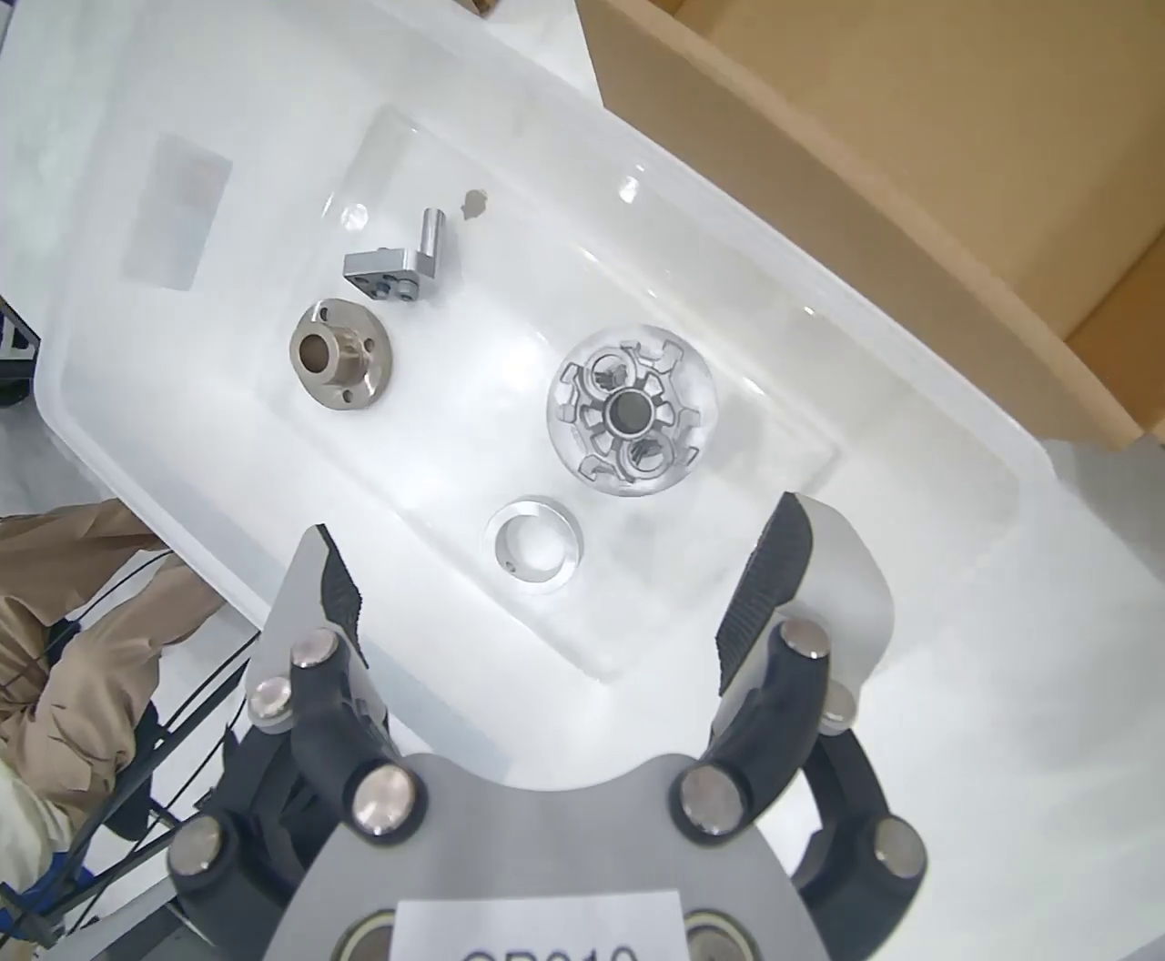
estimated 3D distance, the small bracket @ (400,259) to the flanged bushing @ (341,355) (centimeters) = 5.7
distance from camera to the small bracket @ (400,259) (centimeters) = 19.2
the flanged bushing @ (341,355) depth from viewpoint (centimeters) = 21.6
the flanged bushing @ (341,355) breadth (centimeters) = 4.9
